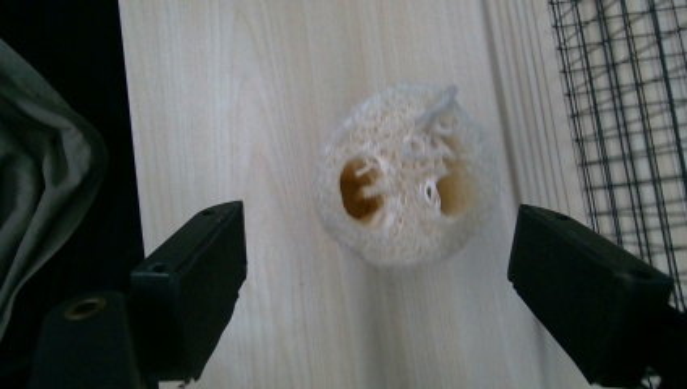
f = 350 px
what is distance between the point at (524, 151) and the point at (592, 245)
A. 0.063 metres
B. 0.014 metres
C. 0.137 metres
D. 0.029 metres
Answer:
C. 0.137 metres
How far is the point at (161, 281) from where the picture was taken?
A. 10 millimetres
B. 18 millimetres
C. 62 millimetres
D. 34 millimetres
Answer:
C. 62 millimetres
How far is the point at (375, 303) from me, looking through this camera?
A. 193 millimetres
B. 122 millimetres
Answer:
A. 193 millimetres
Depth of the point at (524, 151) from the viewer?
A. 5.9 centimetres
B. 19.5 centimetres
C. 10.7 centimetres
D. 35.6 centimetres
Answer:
B. 19.5 centimetres
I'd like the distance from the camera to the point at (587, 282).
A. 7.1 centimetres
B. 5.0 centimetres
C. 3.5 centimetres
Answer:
A. 7.1 centimetres
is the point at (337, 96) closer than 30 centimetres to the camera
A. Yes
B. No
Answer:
A. Yes
